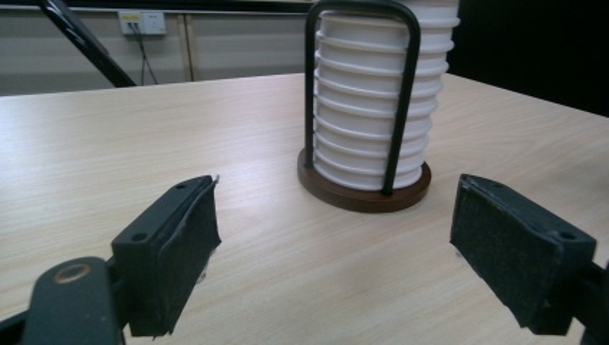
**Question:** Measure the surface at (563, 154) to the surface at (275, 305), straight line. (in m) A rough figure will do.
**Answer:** Somewhere around 0.34 meters.

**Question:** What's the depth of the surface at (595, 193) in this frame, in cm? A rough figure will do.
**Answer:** 26 centimeters.

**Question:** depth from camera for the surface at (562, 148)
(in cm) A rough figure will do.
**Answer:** It's 33 centimeters away.

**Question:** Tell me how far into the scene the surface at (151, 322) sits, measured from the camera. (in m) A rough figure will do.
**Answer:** The camera is 0.07 meters from the surface at (151, 322).

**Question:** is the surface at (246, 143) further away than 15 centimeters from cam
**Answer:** Yes.

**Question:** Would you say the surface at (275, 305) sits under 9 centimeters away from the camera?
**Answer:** No.

